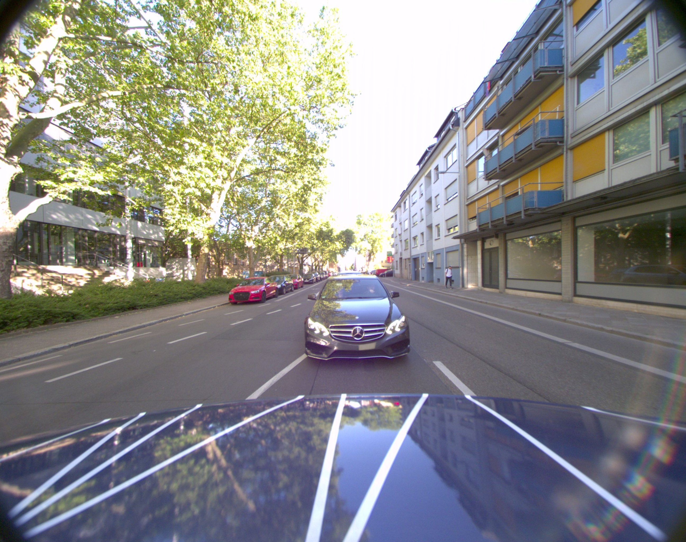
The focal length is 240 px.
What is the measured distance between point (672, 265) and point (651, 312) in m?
14.2

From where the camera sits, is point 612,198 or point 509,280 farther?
point 509,280

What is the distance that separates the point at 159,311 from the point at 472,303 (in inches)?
590

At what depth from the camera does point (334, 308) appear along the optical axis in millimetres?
5610

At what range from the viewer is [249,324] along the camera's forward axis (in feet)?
26.5

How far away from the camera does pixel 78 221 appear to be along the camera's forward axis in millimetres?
19330

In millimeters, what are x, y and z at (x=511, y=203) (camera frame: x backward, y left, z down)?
(-10580, -7343, -3061)

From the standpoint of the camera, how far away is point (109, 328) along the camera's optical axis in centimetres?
777

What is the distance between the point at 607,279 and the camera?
13211 millimetres

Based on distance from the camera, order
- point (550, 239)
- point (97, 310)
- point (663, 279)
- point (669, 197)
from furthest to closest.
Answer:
point (663, 279)
point (550, 239)
point (97, 310)
point (669, 197)

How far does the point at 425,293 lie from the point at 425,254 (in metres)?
11.2

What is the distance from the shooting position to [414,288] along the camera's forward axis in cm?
2248

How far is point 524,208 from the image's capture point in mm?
9717

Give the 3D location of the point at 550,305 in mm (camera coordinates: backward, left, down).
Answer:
(-9746, -8326, 1289)

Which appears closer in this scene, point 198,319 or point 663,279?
point 198,319

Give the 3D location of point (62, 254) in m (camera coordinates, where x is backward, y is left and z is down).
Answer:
(-18.40, 21.55, -1.49)

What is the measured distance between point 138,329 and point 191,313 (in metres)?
2.96

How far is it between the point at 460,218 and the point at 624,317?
1234 cm

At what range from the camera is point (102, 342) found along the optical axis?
652cm

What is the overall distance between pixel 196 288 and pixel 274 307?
19.5 ft

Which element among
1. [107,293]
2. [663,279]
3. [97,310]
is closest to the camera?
[97,310]

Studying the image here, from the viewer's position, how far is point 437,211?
23005mm

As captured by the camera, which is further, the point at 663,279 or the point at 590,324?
the point at 663,279
